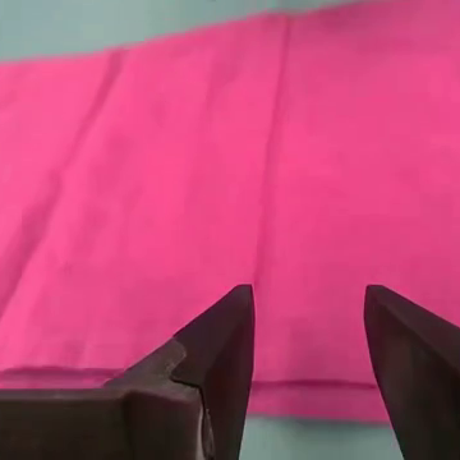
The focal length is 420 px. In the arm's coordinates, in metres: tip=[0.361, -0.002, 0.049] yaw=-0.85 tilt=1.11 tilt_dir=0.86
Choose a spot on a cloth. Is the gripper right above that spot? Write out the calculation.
Cloth: at (308, 307)
Where the gripper would land: (331, 366)
Offset right in the picture ≈ -0.006 m
Offset up in the picture ≈ 0.022 m
Picture right, in the arm's axes = (cos(yaw), sin(yaw)) = (cos(-0.85), sin(-0.85)) = (0.660, -0.751)
Picture up, in the arm's axes = (-sin(yaw), cos(yaw)) = (0.751, 0.660)
Move = offset right · picture right + offset up · picture up = -0.006 · (0.660, -0.751) + 0.022 · (0.751, 0.660) = (0.013, 0.019) m
New position = tip + move = (0.361, -0.002) + (0.013, 0.019) = (0.374, 0.017) m
Length of the move = √(0.013² + 0.019²) = 0.023 m
Lined up (within 0.02 m)? 0.023 ≥ 0.02, so no
